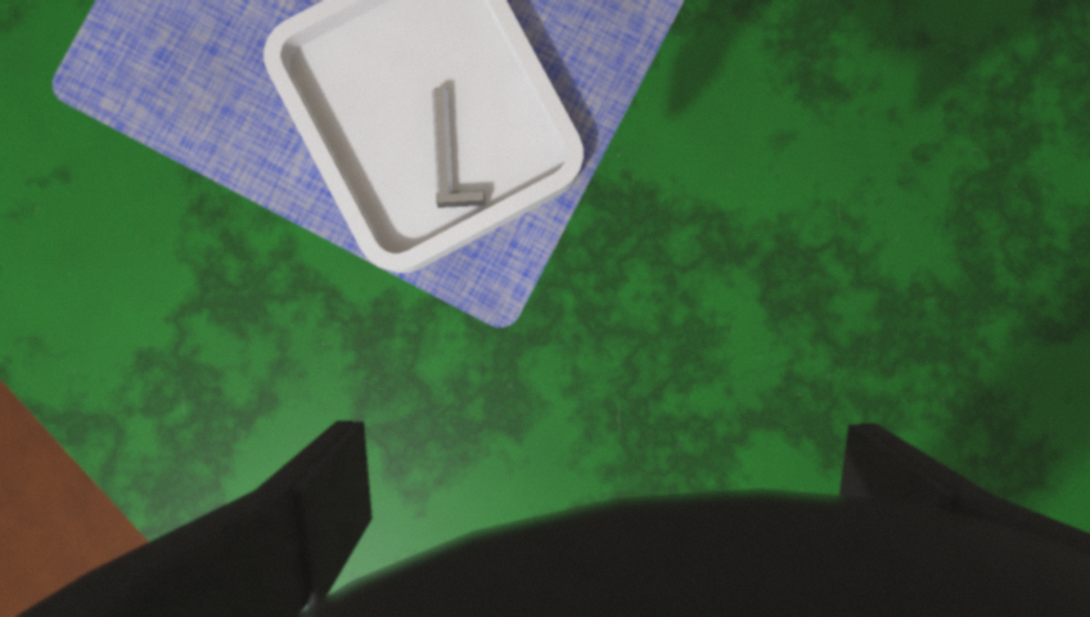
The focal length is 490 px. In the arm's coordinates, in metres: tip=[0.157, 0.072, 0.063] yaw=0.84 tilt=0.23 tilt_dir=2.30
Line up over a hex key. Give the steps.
Hex key: at (445, 158)
Where the gripper would land: (567, 383)
Gap right in the picture: about -0.060 m
Gap up in the picture: about 0.112 m
Picture right, in the arm's axes = (cos(yaw), sin(yaw)) = (cos(0.84), sin(0.84)) = (0.667, 0.745)
Picture up, in the arm's axes = (-sin(yaw), cos(yaw)) = (-0.745, 0.667)
Move = gap right * picture right + gap up * picture up = -0.060 * (0.667, 0.745) + 0.112 * (-0.745, 0.667) = (-0.123, 0.030) m
Goal = tip + move = (0.157, 0.072) + (-0.123, 0.030) = (0.034, 0.102) m
Distance to move = sqrt((-0.123)^2 + 0.030^2) = 0.127 m
Lined up already (within 0.02 m)? 0.127 >= 0.02, so no
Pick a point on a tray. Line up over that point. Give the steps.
Tray: at (384, 118)
Where the gripper would land: (567, 383)
Gap right in the picture: about -0.092 m
Gap up in the picture: about 0.134 m
Picture right, in the arm's axes = (cos(yaw), sin(yaw)) = (cos(0.84), sin(0.84)) = (0.667, 0.745)
Picture up, in the arm's axes = (-sin(yaw), cos(yaw)) = (-0.745, 0.667)
Move = gap right * picture right + gap up * picture up = -0.092 * (0.667, 0.745) + 0.134 * (-0.745, 0.667) = (-0.161, 0.021) m
Goal = tip + move = (0.157, 0.072) + (-0.161, 0.021) = (-0.004, 0.093) m
Distance to move = sqrt((-0.161)^2 + 0.021^2) = 0.162 m
Lined up already (within 0.02 m)? 0.162 >= 0.02, so no
